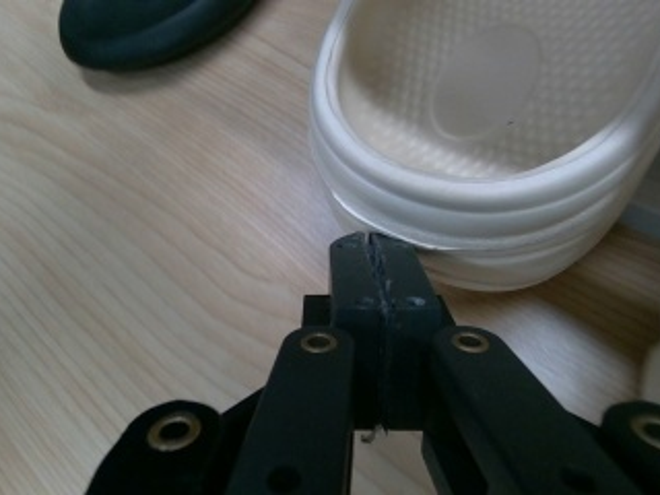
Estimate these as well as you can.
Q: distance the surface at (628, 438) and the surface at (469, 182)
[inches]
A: 2.1
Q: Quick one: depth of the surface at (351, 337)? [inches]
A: 2.8
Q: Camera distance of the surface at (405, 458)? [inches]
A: 4.9
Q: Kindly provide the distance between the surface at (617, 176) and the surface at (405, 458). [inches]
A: 3.5
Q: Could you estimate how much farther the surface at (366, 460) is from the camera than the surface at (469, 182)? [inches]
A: 1.4
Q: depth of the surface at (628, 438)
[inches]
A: 2.1
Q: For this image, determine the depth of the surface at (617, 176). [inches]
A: 3.4
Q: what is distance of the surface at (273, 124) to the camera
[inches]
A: 7.3
